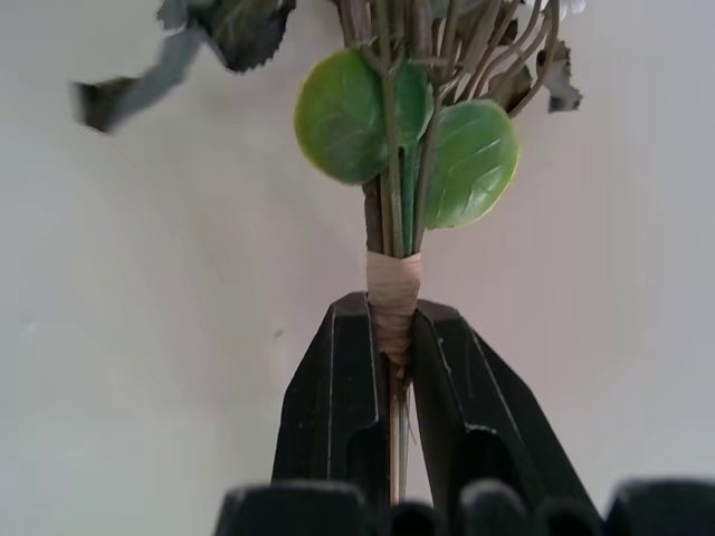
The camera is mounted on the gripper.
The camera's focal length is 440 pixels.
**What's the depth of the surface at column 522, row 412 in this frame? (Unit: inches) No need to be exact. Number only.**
3

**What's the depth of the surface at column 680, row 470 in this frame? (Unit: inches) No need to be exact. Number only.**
6

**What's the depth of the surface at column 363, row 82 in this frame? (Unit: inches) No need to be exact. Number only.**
3

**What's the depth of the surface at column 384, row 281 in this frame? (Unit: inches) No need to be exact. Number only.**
3

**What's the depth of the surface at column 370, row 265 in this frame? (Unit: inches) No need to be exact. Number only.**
3

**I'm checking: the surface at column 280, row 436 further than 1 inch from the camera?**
Yes

